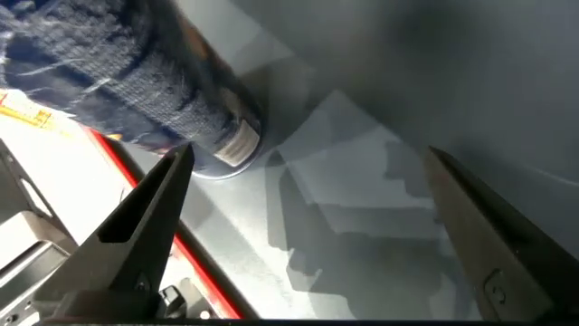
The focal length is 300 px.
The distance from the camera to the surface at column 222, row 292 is 19.6 cm.
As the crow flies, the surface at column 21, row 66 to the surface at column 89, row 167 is 19.1 cm.
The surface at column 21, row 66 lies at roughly 7.7 cm from the camera.
